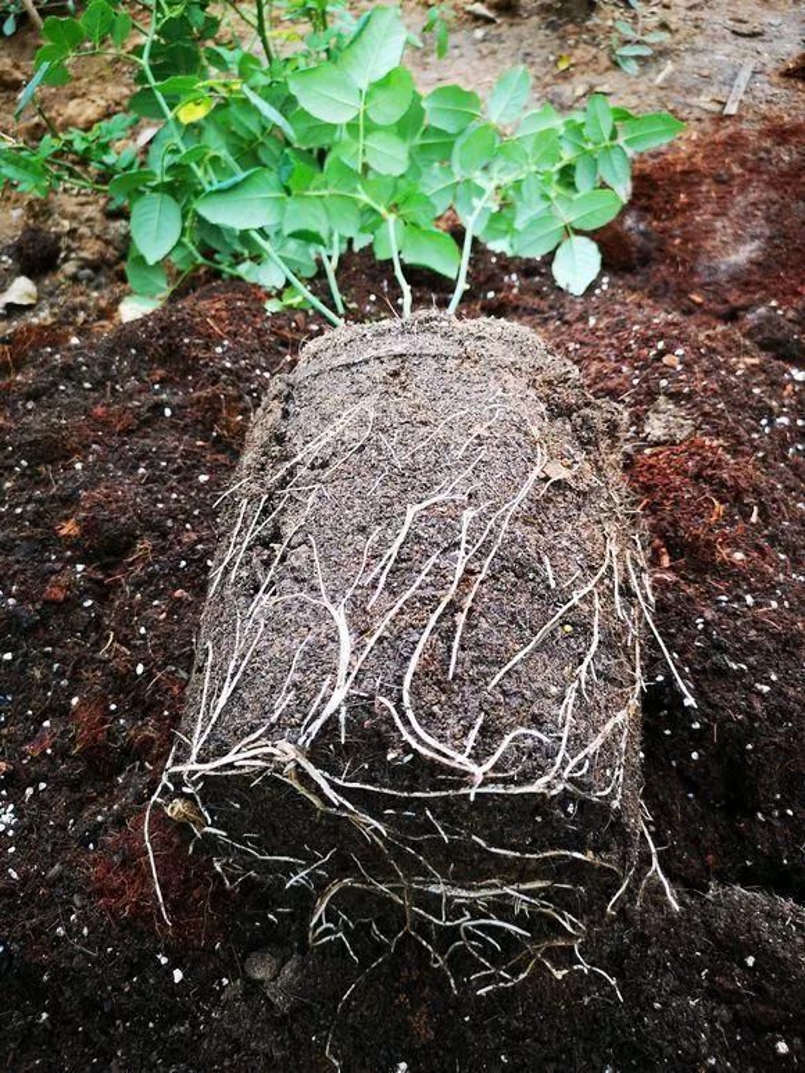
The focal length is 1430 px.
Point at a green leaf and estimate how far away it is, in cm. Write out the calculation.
Position in the image: (244, 201)
Opposite edges: (197, 211), (283, 193)
Apparent size = sqrt((283 - 197)^2 + (211 - 193)^2) = 88 px
Actual size: about 4.4 cm
Distance = focal length * actual size / apparent size = 1430 * 4.4 / 88 = 71.5 cm
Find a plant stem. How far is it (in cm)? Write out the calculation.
Position in the image: (467, 254)
Opposite edges: (451, 313), (487, 190)
Apparent size = sqrt((487 - 451)^2 + (313 - 190)^2) = 128 px
Actual size: about 6.7 cm
Distance = focal length * actual size / apparent size = 1430 * 6.7 / 128 = 74.9 cm
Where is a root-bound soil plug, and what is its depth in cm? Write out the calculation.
Position in the image: (425, 654)
Opposite edges: (425, 315), (430, 954)
Apparent size = sqrt((430 - 425)^2 + (954 - 315)^2) = 639 px
Actual size: about 25.4 cm
Distance = focal length * actual size / apparent size = 1430 * 25.4 / 639 = 56.8 cm
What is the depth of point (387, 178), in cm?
70.3
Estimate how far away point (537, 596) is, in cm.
57.4
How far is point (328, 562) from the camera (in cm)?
57.9
